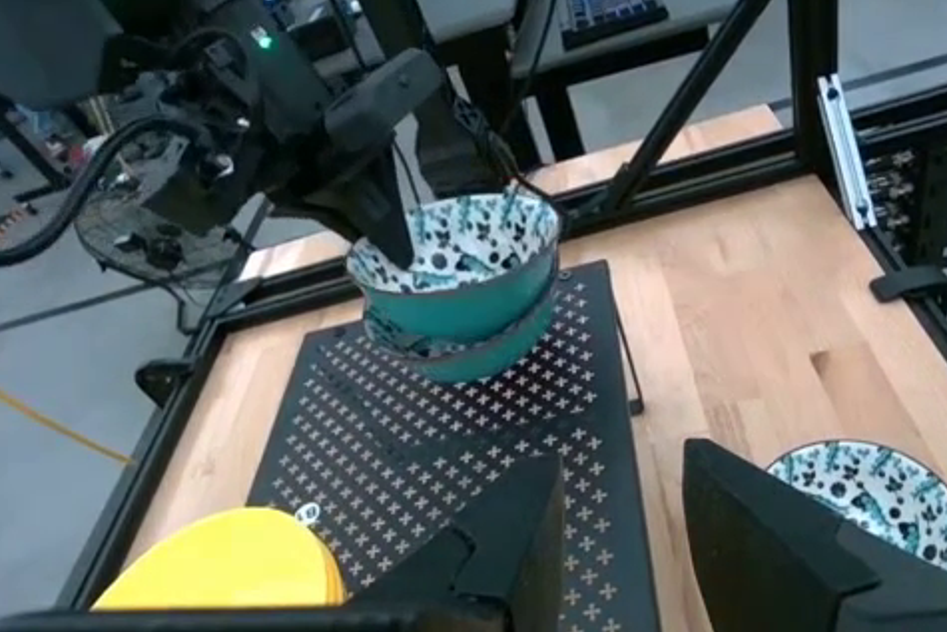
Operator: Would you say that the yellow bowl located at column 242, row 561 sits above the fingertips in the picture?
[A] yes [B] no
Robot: [B]
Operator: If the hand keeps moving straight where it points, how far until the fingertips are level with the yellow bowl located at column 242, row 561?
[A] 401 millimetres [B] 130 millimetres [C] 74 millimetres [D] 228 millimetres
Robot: [B]
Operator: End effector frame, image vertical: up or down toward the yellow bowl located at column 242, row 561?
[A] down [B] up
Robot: [A]
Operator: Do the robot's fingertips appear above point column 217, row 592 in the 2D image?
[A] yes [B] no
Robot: [A]
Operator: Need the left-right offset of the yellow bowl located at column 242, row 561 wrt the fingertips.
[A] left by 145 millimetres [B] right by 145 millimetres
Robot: [A]
